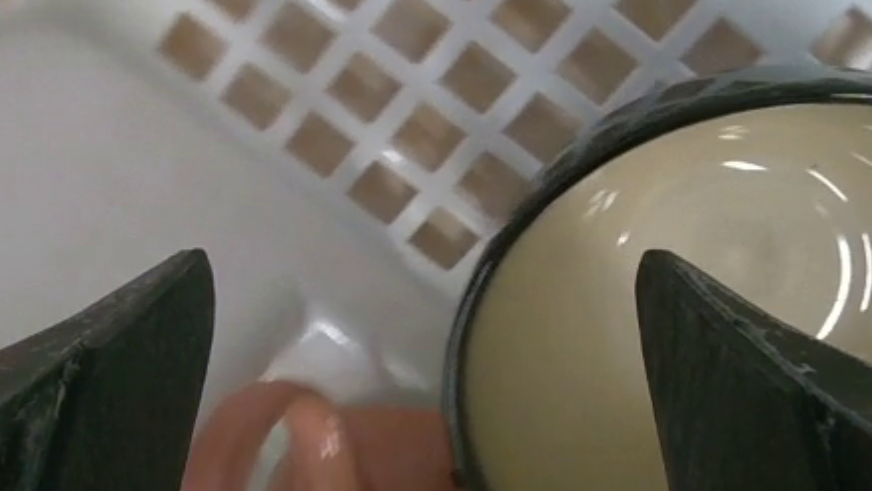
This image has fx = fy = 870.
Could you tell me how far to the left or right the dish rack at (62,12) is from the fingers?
8.6 cm left

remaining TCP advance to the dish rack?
7.4 cm

